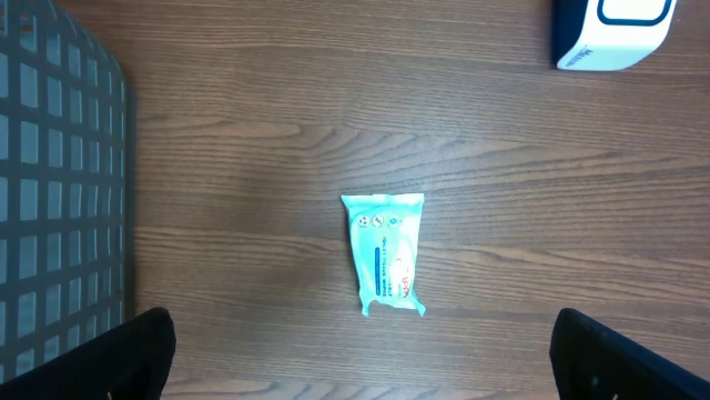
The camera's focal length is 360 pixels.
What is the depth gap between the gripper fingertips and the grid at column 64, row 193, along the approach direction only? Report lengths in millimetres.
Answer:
166 millimetres
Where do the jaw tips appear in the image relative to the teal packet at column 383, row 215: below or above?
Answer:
below
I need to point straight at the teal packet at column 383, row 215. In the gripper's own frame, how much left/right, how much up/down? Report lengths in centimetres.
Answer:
right by 2.7 centimetres, then down by 10.6 centimetres
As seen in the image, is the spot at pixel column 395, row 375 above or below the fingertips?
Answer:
below
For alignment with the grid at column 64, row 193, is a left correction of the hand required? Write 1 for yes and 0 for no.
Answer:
1
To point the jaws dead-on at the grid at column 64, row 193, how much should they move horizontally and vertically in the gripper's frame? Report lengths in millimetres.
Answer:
left by 214 millimetres, then down by 38 millimetres
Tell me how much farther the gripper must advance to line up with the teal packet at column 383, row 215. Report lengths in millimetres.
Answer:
262 millimetres
